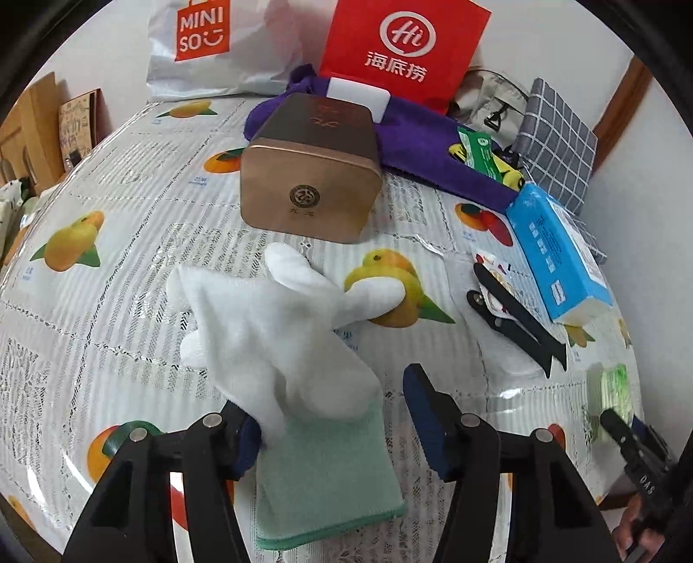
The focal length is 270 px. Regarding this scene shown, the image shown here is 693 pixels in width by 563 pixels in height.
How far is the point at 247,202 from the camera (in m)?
0.149

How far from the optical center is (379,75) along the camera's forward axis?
11.95 inches

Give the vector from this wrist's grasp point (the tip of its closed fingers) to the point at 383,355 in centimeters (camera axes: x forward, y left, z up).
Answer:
(1.4, -2.3, 0.4)

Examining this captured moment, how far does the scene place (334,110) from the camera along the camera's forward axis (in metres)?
0.165

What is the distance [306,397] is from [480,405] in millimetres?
114

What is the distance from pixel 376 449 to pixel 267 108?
28.7 cm

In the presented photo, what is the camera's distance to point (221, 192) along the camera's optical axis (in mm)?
179

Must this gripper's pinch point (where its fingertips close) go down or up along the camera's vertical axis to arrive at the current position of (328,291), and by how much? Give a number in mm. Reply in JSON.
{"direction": "up", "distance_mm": 40}

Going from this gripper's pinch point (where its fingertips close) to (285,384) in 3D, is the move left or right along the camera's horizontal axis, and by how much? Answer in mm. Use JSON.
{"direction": "left", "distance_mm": 21}

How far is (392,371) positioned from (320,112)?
180 millimetres

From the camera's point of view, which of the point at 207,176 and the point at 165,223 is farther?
the point at 207,176

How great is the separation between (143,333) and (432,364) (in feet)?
0.542

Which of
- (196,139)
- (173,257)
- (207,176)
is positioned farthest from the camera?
(196,139)

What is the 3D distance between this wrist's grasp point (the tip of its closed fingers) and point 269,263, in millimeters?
75

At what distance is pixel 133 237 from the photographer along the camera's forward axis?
0.456 feet

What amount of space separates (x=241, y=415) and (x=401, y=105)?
45.4 centimetres

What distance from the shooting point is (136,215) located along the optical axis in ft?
0.488

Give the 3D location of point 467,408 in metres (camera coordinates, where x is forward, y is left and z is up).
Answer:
(0.140, -0.076, -0.065)

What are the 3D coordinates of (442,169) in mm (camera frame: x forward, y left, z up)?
(236, -103, 135)

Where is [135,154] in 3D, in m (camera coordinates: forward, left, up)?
(0.182, 0.215, 0.152)

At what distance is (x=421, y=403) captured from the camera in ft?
0.289

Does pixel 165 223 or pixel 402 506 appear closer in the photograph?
pixel 402 506

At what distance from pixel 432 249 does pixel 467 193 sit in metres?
0.118

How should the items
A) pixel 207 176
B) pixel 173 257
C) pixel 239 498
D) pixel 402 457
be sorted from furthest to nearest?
pixel 207 176
pixel 173 257
pixel 402 457
pixel 239 498

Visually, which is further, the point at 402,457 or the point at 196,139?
the point at 196,139

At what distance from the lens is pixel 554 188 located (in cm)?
37.1

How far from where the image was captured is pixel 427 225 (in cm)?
21.8
